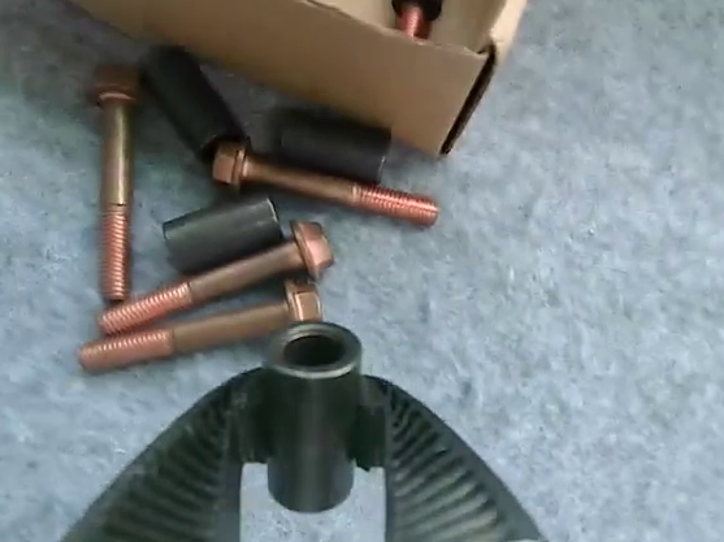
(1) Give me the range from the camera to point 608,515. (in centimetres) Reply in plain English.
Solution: Point 608,515 is at a depth of 19 cm.
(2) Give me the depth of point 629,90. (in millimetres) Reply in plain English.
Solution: In camera coordinates, point 629,90 has a depth of 217 mm.
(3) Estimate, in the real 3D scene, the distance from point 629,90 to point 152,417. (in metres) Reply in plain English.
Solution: Taking depth into account, point 629,90 and point 152,417 are 0.20 m apart.
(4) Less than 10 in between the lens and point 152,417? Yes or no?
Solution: Yes
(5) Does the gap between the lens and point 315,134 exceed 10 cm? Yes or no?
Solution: Yes
